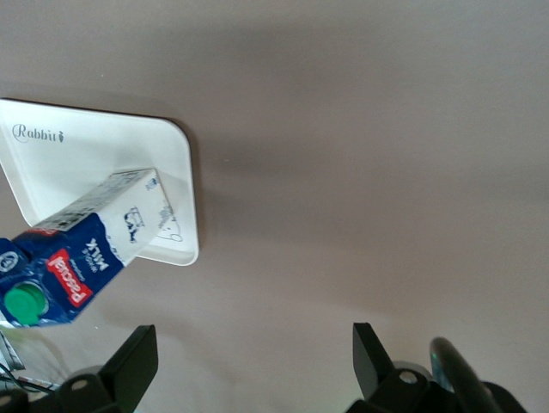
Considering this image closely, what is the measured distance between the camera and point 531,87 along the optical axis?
28.1 centimetres

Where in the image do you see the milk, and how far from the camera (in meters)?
(78,258), 0.318 meters

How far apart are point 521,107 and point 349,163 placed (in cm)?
15.9

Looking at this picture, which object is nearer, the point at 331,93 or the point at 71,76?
the point at 331,93

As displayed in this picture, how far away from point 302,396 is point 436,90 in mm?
549

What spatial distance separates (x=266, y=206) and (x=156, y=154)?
150 millimetres

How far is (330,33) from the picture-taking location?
11.85 inches

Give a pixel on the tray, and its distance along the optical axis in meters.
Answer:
(95, 154), 0.438 meters

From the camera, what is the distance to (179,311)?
569 millimetres

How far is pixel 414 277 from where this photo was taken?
0.407 m

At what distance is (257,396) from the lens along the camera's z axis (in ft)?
2.098

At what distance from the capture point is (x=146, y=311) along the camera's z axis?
0.595 m

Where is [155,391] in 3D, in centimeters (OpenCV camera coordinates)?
(-26.9, 41.8, 74.4)

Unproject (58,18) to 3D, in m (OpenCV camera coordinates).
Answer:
(-0.236, -0.205, 0.363)

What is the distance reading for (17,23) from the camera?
0.380 metres

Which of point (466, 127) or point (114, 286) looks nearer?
point (466, 127)

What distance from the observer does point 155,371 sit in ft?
0.476

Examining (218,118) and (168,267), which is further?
(168,267)

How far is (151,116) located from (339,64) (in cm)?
22.4
